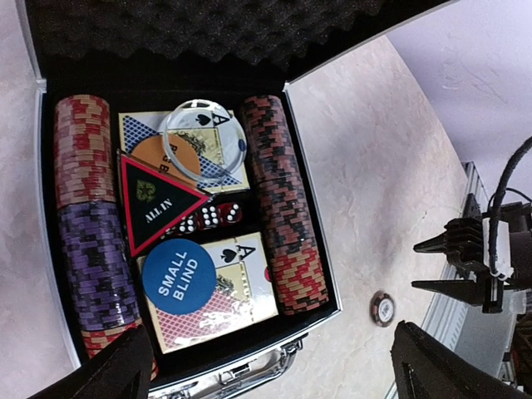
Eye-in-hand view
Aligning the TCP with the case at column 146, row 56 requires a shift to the left.
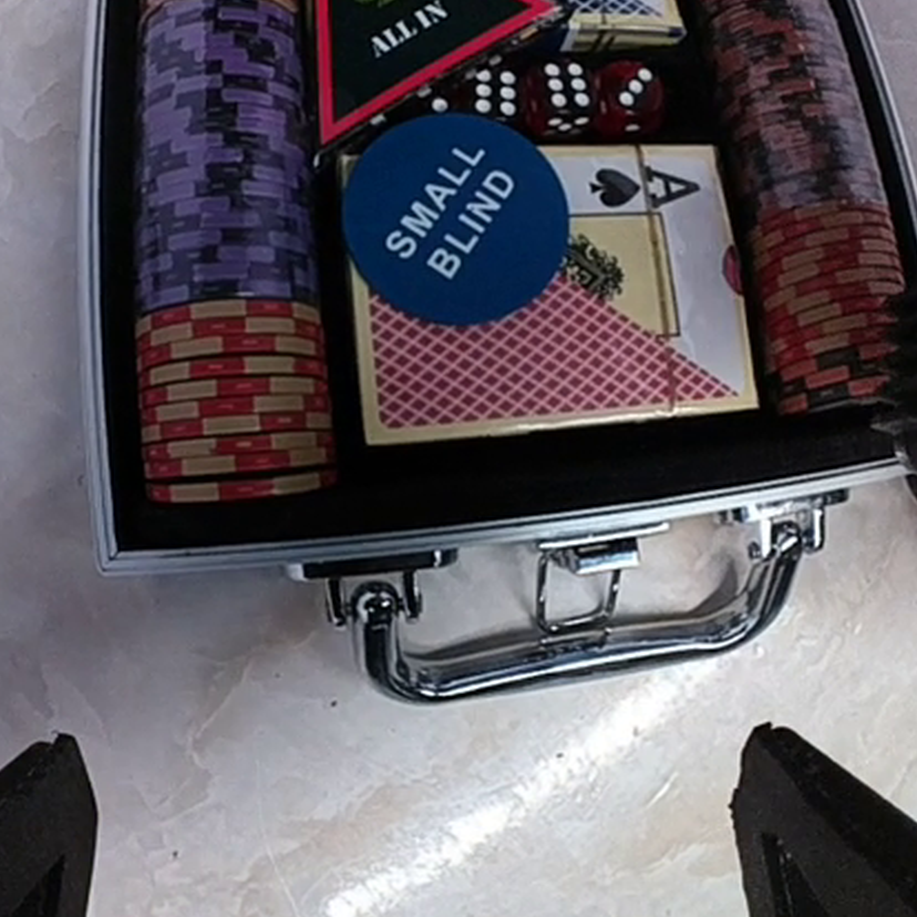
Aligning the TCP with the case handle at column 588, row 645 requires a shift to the right.
